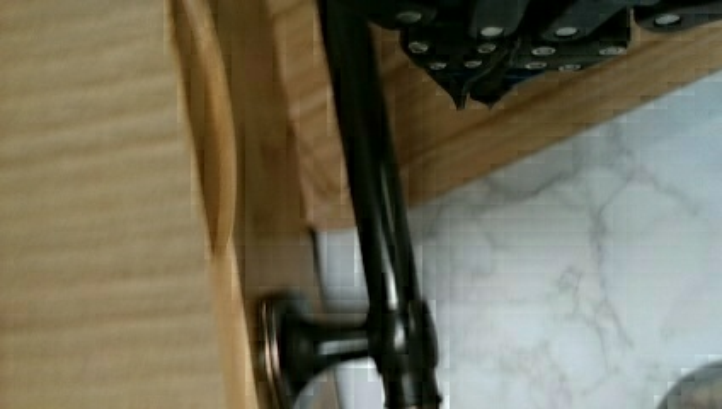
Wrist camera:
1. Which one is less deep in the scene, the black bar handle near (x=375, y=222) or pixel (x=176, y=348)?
The black bar handle near (x=375, y=222).
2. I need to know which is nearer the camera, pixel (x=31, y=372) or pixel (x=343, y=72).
Pixel (x=343, y=72).
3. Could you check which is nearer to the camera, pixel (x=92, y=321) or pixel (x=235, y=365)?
Pixel (x=235, y=365).
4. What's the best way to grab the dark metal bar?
Close the fingers around its straight section, clear of the mounting post.
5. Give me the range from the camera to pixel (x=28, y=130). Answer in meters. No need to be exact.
About 0.32 metres.
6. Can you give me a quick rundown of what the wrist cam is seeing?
It's a close, somewhat blurry view of light wood-grain panels with a dark, glossy metal bar mounted on a round-based post. Black gripper fingers with metal rivets come in from the top edge. A white, grey-veined marble-look surface fills the right side, with part of a rounded grey object in the bottom right corner.
